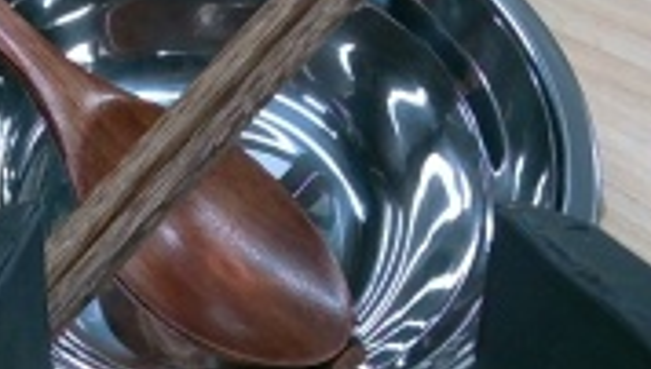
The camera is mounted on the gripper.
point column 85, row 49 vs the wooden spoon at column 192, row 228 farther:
point column 85, row 49
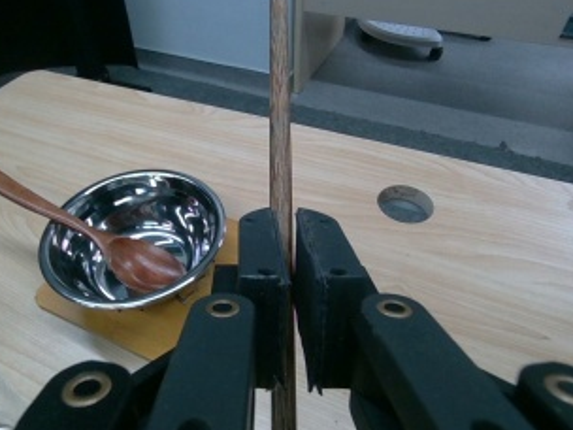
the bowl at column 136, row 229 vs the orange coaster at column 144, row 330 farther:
the bowl
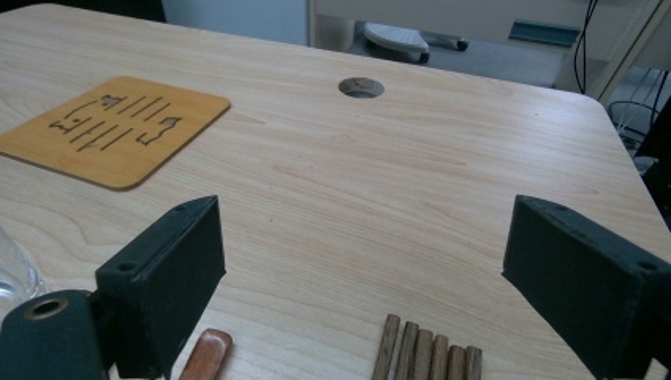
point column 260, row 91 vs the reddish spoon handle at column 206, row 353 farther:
point column 260, row 91
